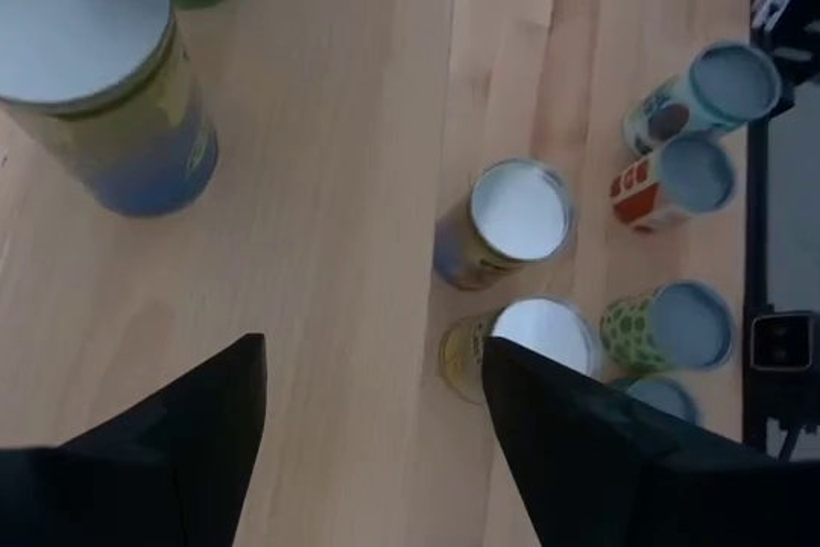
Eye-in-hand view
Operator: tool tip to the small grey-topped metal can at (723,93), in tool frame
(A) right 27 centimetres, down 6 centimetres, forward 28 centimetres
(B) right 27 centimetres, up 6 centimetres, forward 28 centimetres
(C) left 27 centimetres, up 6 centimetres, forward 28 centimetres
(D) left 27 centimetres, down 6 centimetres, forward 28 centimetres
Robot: B
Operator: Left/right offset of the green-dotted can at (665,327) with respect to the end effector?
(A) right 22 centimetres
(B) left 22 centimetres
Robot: A
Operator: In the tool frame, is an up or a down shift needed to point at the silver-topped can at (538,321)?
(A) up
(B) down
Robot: B
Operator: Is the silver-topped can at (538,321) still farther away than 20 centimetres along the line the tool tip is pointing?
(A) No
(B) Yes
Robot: A
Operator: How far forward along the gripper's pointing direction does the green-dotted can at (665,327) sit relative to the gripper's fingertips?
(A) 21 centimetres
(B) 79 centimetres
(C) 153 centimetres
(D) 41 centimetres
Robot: A
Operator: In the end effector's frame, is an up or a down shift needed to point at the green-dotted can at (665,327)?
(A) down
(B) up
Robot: A
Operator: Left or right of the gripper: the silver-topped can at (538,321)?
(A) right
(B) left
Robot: A
